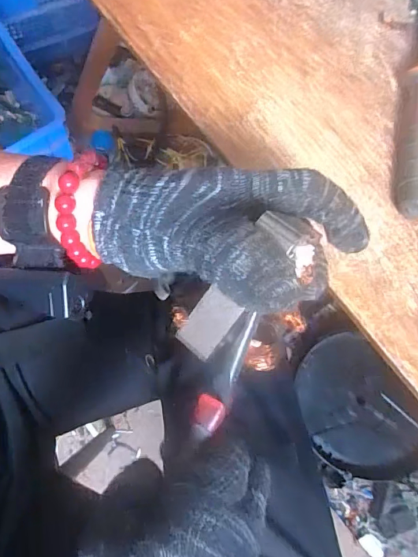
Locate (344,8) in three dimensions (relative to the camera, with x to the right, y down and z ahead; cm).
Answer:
(11.6, -24.3, 39.2)

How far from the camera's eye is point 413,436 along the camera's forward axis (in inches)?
39.66

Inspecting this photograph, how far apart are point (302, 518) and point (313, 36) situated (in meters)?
0.40

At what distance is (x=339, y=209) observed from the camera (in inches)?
9.87

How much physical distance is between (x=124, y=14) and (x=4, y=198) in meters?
0.22

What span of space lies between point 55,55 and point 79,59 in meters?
0.06

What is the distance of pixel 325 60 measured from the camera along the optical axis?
37.7 cm

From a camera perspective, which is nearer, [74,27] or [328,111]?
[328,111]

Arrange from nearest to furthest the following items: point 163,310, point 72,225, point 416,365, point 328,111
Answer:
1. point 72,225
2. point 416,365
3. point 328,111
4. point 163,310

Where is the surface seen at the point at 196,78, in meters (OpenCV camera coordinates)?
(-0.014, -0.171, 0.354)

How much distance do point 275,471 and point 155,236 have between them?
247 mm

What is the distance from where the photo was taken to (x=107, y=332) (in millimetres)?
445

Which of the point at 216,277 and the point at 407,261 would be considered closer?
the point at 216,277

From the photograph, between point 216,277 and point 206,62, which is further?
point 206,62

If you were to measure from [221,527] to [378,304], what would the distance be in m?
0.21

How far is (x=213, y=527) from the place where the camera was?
18.7cm

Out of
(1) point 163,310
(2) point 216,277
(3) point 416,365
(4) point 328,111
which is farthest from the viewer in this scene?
(1) point 163,310

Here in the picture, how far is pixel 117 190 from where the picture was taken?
0.739ft

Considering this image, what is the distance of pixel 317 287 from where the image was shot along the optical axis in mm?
264

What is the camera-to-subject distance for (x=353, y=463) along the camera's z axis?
99.9 cm

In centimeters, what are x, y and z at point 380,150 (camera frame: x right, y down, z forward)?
(13.4, -10.5, 36.4)

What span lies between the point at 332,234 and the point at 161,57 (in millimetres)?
220

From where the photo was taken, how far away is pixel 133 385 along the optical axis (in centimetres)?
44.8
